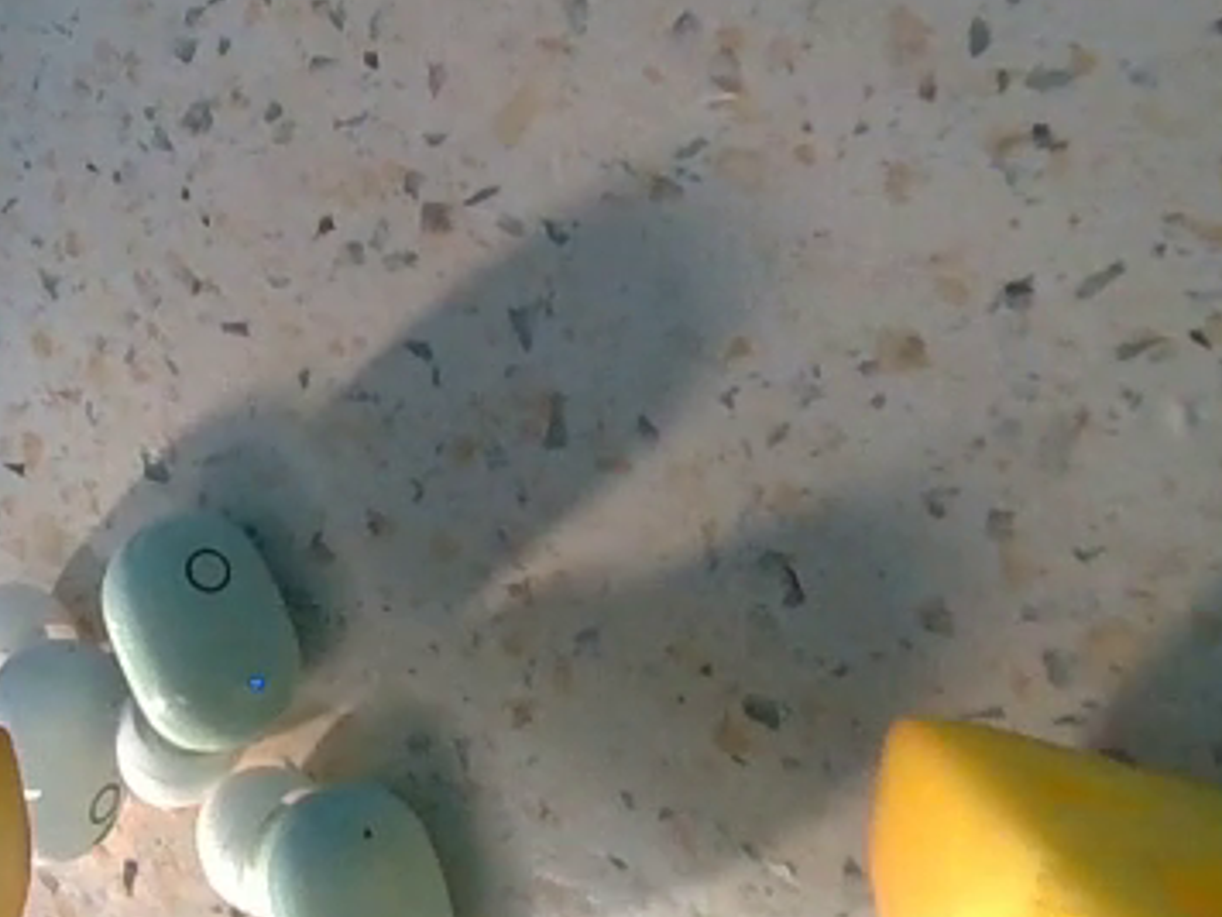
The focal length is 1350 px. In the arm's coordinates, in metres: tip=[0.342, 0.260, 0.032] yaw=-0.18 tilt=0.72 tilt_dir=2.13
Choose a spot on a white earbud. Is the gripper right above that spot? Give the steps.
White earbud: at (334, 867)
Spot straight below the gripper: (576, 722)
Error right in the image ~ -0.016 m
Error up in the image ~ -0.011 m
Image right, in the arm's axes = (cos(yaw), sin(yaw)) = (cos(-0.18), sin(-0.18)) = (0.984, -0.179)
Image up, in the arm's axes = (-sin(yaw), cos(yaw)) = (0.179, 0.984)
Move = error right * image right + error up * image up = -0.016 * (0.984, -0.179) + (-0.011) * (0.179, 0.984) = (-0.018, -0.008) m
Target = tip + move = (0.342, 0.260) + (-0.018, -0.008) = (0.324, 0.252) m
Length of the move = sqrt((-0.018)**2 + (-0.008)**2) = 0.01970 m
Lined up (within 0.02 m)? 0.01970 < 0.02, so yes
